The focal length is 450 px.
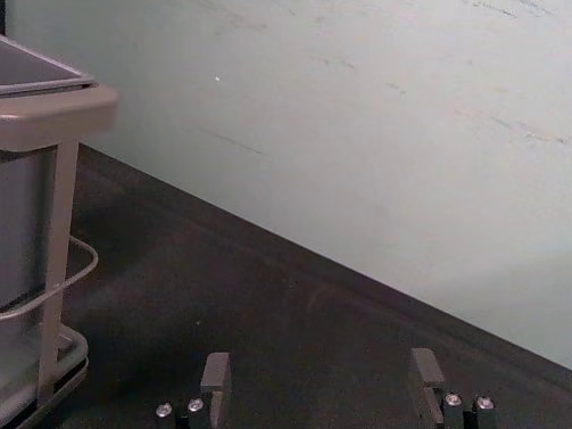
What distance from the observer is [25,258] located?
18.1 cm

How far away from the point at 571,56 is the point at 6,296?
636mm

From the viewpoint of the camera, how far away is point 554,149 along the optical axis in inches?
23.24

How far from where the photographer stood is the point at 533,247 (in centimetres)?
64.7

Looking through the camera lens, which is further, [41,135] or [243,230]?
[243,230]

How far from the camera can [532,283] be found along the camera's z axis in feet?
2.187

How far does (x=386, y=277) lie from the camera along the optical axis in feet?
2.440

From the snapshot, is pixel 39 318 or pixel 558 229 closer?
pixel 39 318

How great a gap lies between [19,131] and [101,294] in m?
0.196

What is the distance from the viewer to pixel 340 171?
2.295 feet

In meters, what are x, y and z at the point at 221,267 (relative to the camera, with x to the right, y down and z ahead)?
(-0.053, 0.043, 0.367)

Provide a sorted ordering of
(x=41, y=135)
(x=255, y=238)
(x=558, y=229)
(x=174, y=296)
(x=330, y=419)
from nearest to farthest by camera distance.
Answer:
(x=41, y=135) → (x=330, y=419) → (x=174, y=296) → (x=255, y=238) → (x=558, y=229)

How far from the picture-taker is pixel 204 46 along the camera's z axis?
0.691 metres

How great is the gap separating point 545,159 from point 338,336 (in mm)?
438

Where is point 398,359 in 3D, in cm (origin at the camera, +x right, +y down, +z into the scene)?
(8.5, 10.9, 33.9)

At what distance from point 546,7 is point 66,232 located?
60.0 cm

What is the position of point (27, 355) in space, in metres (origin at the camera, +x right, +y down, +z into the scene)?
(-0.132, 0.072, 0.231)

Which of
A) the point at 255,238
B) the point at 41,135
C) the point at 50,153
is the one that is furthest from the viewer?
the point at 255,238

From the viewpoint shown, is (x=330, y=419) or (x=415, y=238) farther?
(x=415, y=238)

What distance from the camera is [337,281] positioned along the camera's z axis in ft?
1.312

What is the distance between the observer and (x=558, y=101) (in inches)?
22.34

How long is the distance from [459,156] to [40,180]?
581 mm

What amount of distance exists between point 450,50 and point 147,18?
0.467 m
